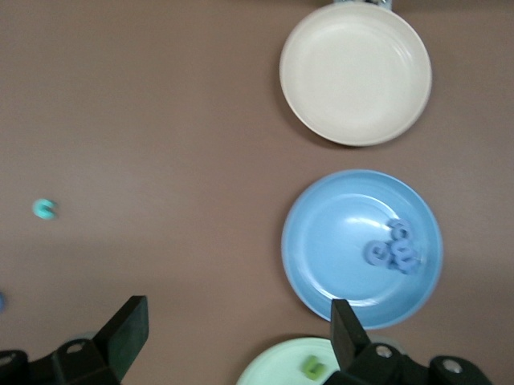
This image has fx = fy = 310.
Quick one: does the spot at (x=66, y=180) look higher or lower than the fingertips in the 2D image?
The spot at (x=66, y=180) is higher in the 2D image.
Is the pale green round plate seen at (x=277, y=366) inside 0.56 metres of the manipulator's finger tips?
Yep.
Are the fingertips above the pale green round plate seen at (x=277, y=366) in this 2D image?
Yep.
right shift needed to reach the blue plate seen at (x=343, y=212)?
Yep.
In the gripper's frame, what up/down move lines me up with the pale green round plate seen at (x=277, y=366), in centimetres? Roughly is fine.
Shift 17 centimetres down.
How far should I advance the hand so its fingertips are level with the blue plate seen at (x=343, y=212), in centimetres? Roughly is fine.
Estimated 25 centimetres.
